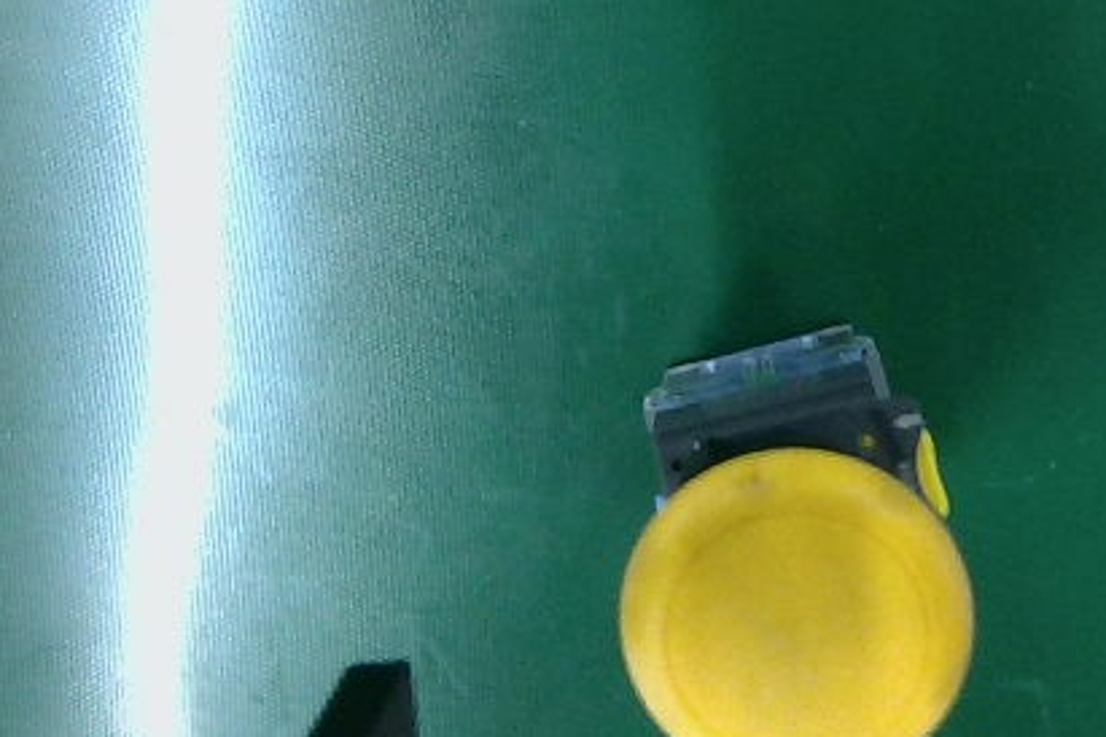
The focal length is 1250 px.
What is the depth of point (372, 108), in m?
0.201
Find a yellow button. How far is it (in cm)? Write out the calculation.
Location: (800, 609)
Endpoints: (641, 697), (952, 542)
Span in the image = √((952 − 641)² + (697 − 542)²) = 347 px
True span ≈ 4.3 cm
Distance from the camera = focal length × true span ÷ span in the image = 1250 × 4.3 ÷ 347 = 15.5 cm
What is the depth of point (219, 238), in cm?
20.6
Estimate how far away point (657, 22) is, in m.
0.197
